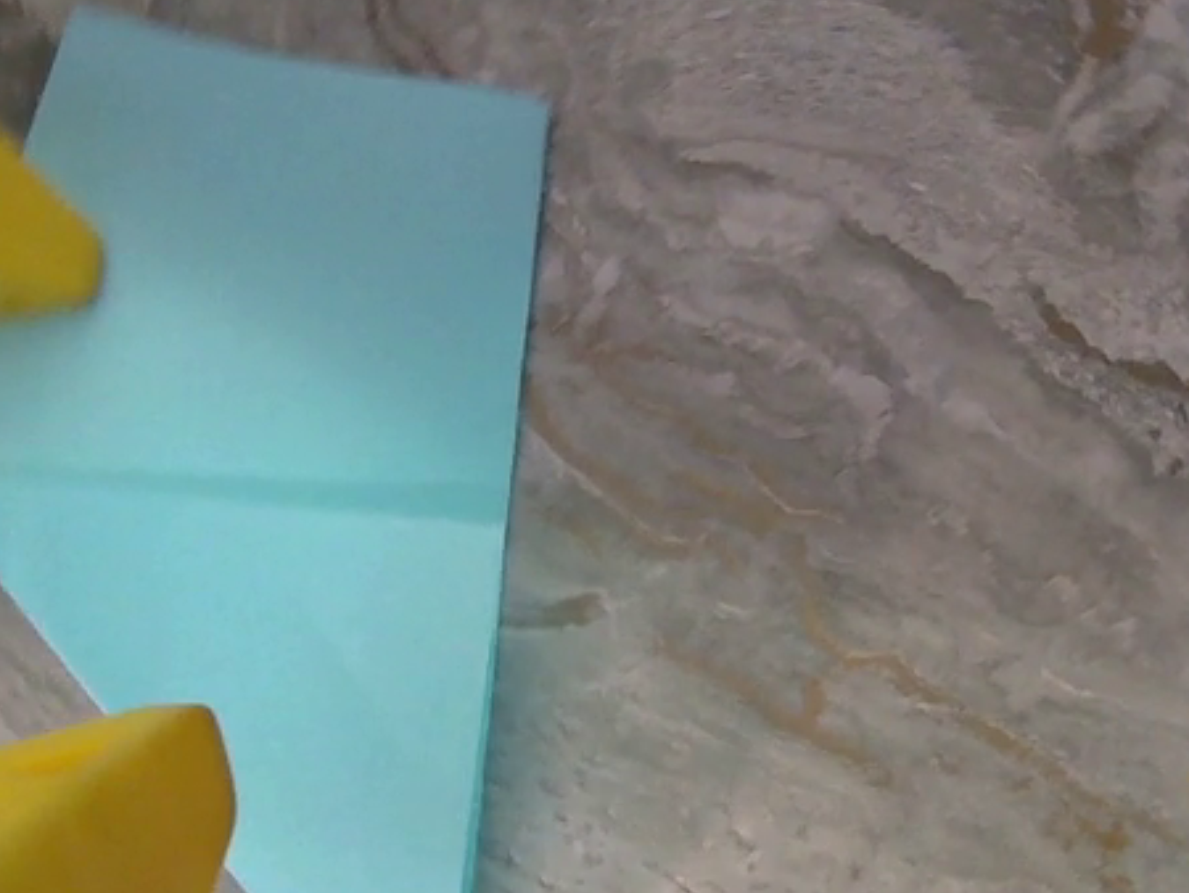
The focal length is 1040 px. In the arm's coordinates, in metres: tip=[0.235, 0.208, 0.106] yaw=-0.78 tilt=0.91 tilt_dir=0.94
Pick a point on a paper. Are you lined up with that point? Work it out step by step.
Paper: at (233, 476)
Where the gripper would land if it went straight down: (818, 799)
Error right in the picture ≈ -0.099 m
Error up in the picture ≈ 0.055 m
Picture right, in the arm's axes = (cos(yaw), sin(yaw)) = (cos(-0.78), sin(-0.78)) = (0.711, -0.703)
Picture up, in the arm's axes = (-sin(yaw), cos(yaw)) = (0.703, 0.711)
Move = error right × picture right + error up × picture up = -0.099 × (0.711, -0.703) + 0.055 × (0.703, 0.711) = (-0.032, 0.109) m
New position = tip + move = (0.235, 0.208) + (-0.032, 0.109) = (0.203, 0.317) m
Distance to move = √((-0.032)² + 0.109²) = 0.114 m
Lined up (within 0.02 m)? 0.114 ≥ 0.02, so no
